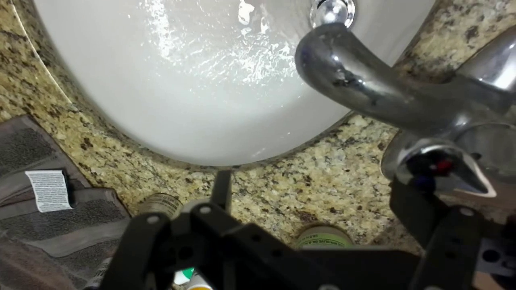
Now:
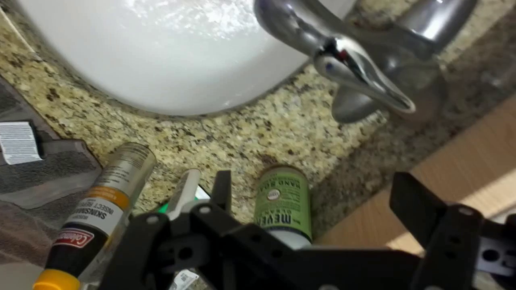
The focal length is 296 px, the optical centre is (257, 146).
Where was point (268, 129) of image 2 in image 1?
[308, 184]
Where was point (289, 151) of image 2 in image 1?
[331, 209]
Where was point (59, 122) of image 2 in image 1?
[92, 171]
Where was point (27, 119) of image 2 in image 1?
[60, 167]
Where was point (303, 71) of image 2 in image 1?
[347, 123]
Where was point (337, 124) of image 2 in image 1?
[388, 181]
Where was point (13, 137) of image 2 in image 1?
[46, 185]
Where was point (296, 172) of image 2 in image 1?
[339, 233]
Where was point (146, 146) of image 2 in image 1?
[176, 197]
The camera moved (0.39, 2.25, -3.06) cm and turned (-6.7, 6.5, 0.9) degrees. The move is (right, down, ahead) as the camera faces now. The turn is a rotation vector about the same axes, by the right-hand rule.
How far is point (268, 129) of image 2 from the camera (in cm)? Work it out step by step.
Same point in image 1: (308, 184)
Lens distortion: small
With the camera's turn undone = (308, 184) rotated by (6.7, -6.5, -0.9) degrees = (274, 148)
Disparity in y = 148 - 129 = 19 px
Pixels from centre = 148 - 146 = 2 px
Depth = (focal length * move down - pixels from centre * move ahead) / disparity = (296 * 2.25 - 2 * (-3.06)) / 19 = (666 - (-6.12)) / 19 = 672.12 / 19 = 35.4 cm
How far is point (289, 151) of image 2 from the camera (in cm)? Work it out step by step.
Same point in image 1: (331, 209)
Lens distortion: small
With the camera's turn undone = (331, 209) rotated by (6.7, -6.5, -0.9) degrees = (296, 172)
Disparity in y = 172 - 151 = 21 px
Pixels from centre = 172 - 146 = 26 px
Depth = (focal length * move down - pixels from centre * move ahead) / disparity = (296 * 2.25 - 26 * (-3.06)) / 21 = (666 - (-79.56)) / 21 = 745.56 / 21 = 35.5 cm
